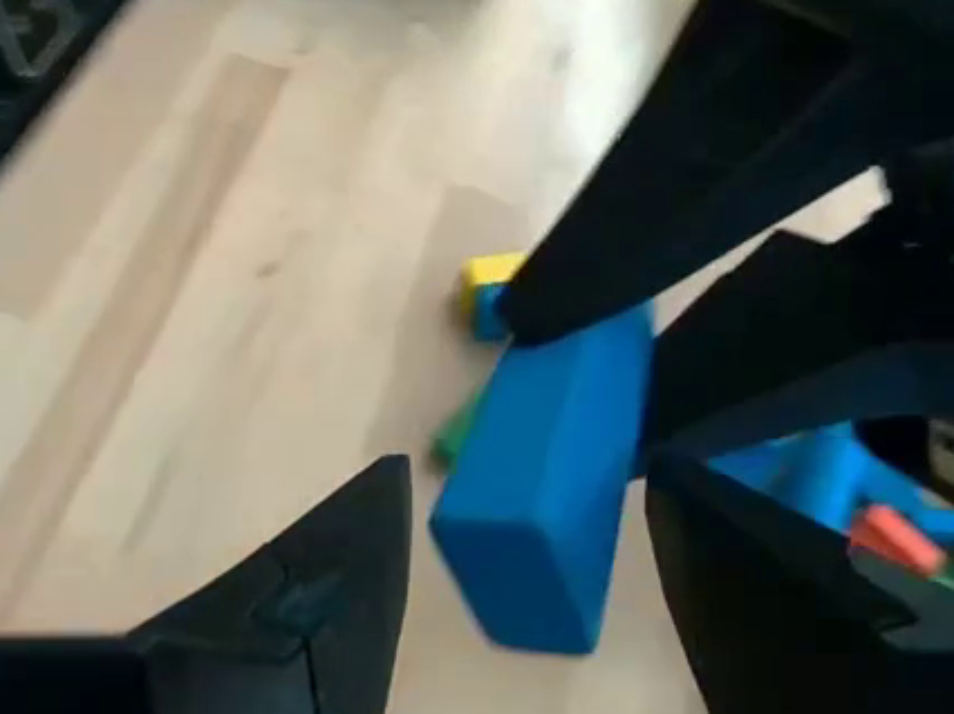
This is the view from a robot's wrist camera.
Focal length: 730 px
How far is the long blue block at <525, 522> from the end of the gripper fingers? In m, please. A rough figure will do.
roughly 0.03 m
